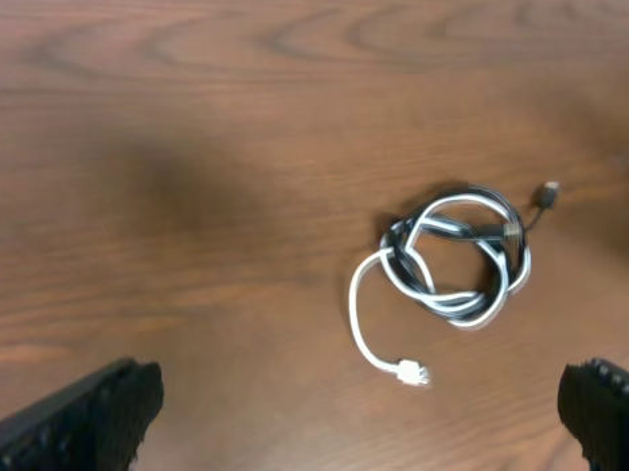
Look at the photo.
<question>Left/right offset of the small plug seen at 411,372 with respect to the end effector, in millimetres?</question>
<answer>right by 39 millimetres</answer>
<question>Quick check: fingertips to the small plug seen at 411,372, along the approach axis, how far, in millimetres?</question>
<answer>191 millimetres</answer>
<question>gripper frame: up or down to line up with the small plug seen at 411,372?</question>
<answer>down</answer>
